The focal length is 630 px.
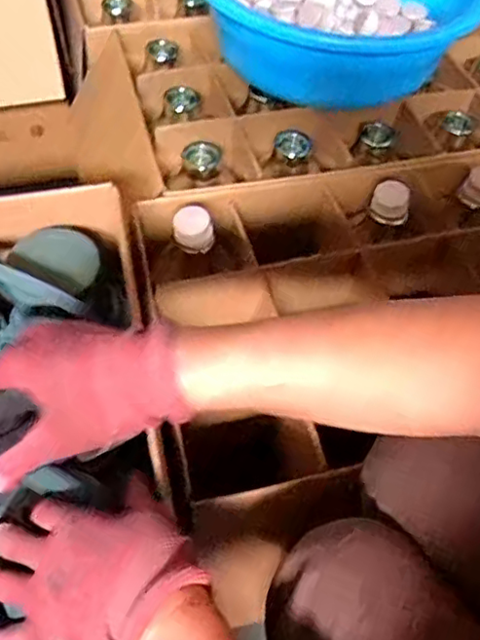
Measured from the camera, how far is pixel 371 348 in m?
0.34

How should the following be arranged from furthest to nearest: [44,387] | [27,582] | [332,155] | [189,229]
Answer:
[332,155] > [189,229] > [27,582] > [44,387]

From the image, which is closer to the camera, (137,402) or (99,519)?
(137,402)

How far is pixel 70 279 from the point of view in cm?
59.0

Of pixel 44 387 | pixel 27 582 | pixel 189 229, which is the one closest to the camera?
pixel 44 387

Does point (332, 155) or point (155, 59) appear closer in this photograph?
point (332, 155)

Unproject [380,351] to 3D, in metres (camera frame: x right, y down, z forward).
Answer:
(0.075, 0.017, 0.337)

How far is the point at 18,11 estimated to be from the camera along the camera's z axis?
875 millimetres

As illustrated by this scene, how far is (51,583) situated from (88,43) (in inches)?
30.91

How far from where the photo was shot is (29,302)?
0.57 m

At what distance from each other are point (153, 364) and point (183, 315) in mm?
355

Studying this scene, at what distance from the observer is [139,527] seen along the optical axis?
400mm

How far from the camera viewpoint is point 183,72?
2.867 feet

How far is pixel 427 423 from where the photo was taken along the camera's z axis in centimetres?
34.7

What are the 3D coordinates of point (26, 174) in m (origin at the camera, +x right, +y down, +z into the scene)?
(-0.380, -0.258, 1.121)

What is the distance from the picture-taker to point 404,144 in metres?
0.84

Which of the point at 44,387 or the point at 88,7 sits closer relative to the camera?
the point at 44,387

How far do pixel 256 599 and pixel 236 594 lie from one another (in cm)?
2.0

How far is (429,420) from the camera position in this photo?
0.34 m

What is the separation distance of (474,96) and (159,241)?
0.47 meters

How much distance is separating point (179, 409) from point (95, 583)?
0.13 meters

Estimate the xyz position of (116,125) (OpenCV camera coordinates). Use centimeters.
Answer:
(-16.9, -26.6, 86.0)

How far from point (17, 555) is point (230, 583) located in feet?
0.80
